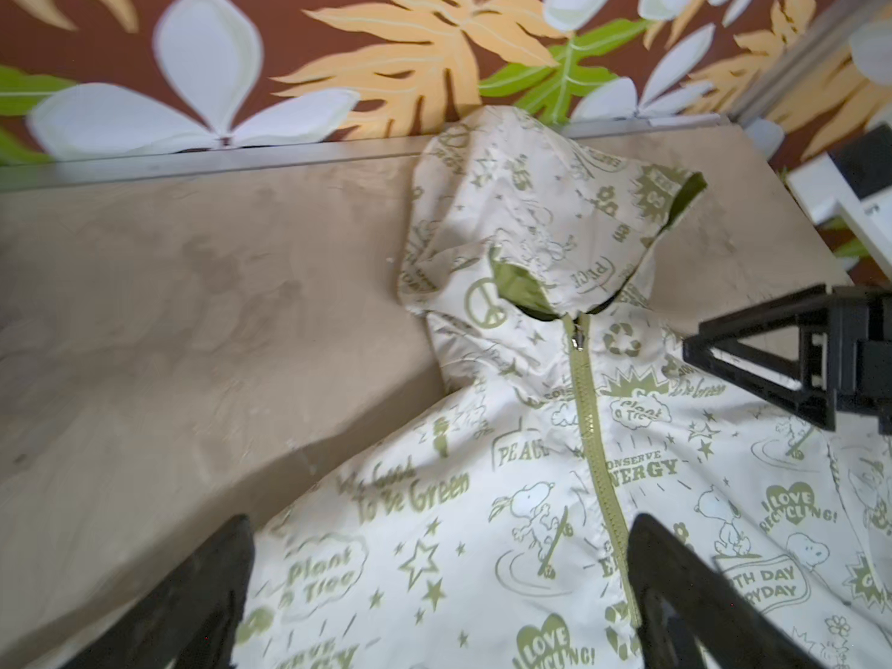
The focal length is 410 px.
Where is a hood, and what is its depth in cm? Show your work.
Pixel: (538, 216)
Opposite edges: (412, 191), (652, 277)
Size in the image = sqrt((652 - 412)**2 + (277 - 191)**2) = 255 px
Physical size ~ 22.6 cm
Distance from the camera = focal length * physical size / size in the image = 410 * 22.6 / 255 = 36.3 cm
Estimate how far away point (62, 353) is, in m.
0.237
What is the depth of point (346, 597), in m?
0.216
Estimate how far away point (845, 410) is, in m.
0.212
